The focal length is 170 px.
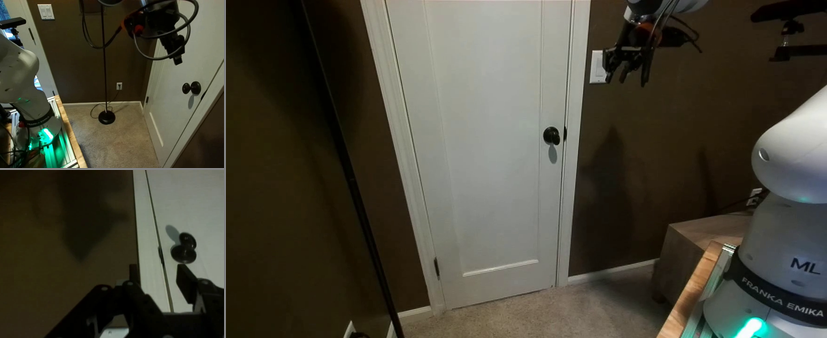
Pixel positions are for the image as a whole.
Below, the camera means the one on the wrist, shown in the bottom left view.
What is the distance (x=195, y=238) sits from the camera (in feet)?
1.549

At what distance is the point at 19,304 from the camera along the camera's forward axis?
407 millimetres

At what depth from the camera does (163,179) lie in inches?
24.81

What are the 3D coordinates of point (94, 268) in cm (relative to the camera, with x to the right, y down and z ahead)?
(-4.3, 3.7, 44.6)

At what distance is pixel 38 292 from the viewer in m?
0.421

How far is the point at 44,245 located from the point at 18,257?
0.071 metres

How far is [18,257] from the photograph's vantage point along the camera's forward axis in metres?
0.486

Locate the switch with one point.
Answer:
[114, 332]

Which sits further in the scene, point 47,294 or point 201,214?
point 201,214

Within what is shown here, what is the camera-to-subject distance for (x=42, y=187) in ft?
2.145

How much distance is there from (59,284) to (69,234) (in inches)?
6.30

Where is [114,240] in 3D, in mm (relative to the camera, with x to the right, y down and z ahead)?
(7, -38, 491)

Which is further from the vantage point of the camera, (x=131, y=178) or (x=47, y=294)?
(x=131, y=178)

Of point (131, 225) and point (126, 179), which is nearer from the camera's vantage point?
point (131, 225)

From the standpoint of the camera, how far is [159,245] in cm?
46.5

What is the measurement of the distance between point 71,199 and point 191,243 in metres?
0.417

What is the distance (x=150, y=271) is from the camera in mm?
418

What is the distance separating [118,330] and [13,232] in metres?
0.420
